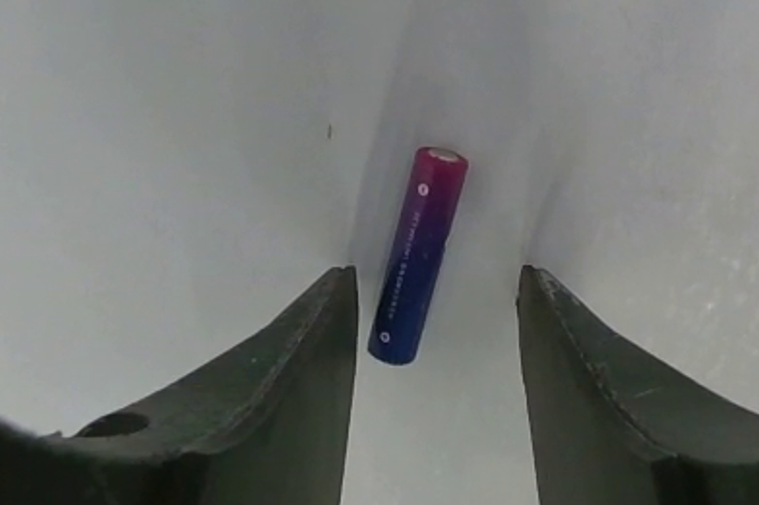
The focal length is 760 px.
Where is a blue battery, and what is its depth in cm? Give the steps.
Pixel: (440, 169)
Edge pixels: (389, 363), (444, 150)
Size in pixels = √((444 − 389)² + (363 − 150)²) = 220 px
True size ≈ 4.5 cm
Distance = focal length × true size ÷ size in pixels = 760 × 4.5 ÷ 220 = 15.5 cm
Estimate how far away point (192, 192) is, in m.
0.156
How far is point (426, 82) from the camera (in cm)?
14.5
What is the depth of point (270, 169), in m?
0.153
